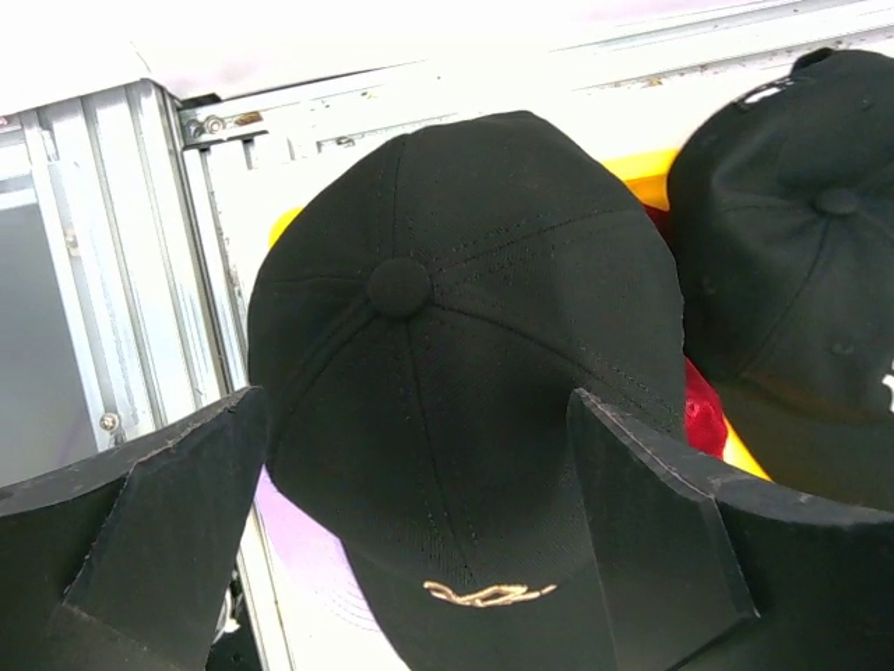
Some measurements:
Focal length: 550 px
For a vector drawn from the gold-logo cap @ [447, 350] to the NY cap @ [796, 280] in image coordinates, does its horizontal component point right or left?
Answer: right
Is pulling the NY cap @ [796, 280] to the right in the photo a way to move it away from the gold-logo cap @ [447, 350]?
Answer: yes
A robot must accept the correct claim about distance to the camera. Which does it accept: the gold-logo cap @ [447, 350] is nearer or the NY cap @ [796, 280] is nearer?
Answer: the gold-logo cap is nearer
